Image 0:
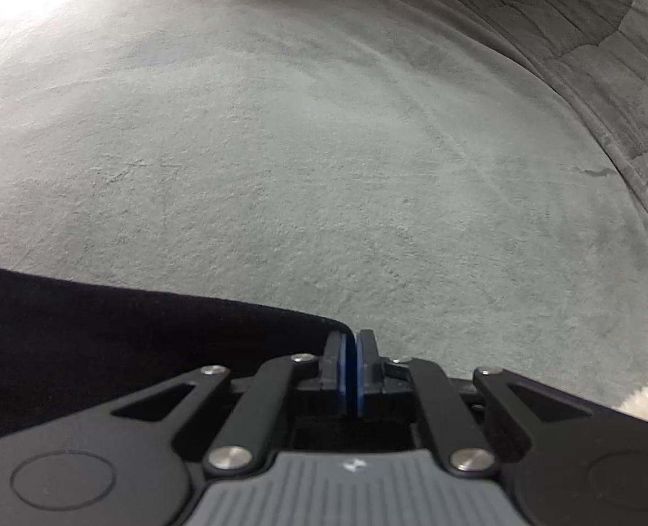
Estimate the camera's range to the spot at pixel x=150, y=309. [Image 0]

About 159 millimetres.

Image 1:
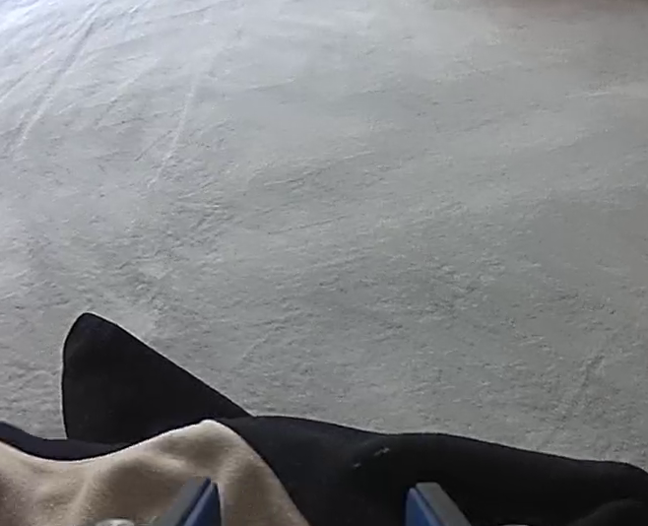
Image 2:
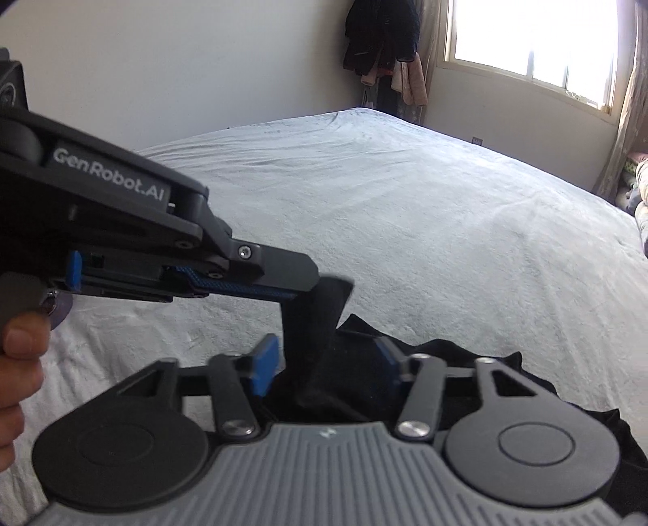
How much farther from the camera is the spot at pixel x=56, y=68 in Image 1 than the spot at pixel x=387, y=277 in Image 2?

471 millimetres.

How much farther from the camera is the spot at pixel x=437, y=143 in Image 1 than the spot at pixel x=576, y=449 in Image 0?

438 millimetres.

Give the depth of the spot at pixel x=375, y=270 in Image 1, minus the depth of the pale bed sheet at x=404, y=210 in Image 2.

-101 millimetres.

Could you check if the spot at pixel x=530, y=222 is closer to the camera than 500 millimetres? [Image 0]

Yes.

